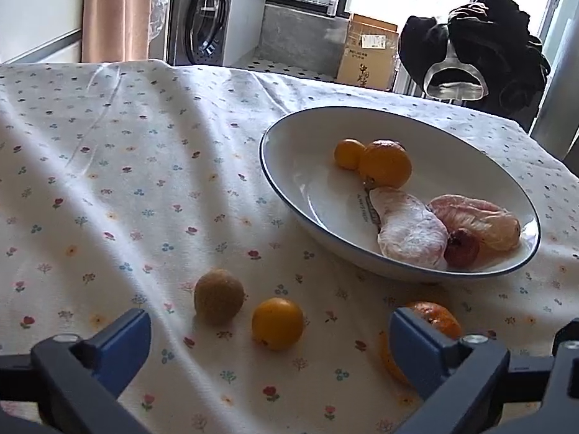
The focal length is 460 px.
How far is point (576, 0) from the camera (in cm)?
116.8
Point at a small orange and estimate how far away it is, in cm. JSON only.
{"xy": [278, 319], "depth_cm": 21.3}
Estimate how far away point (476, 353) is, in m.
0.089
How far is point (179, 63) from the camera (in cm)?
173.5
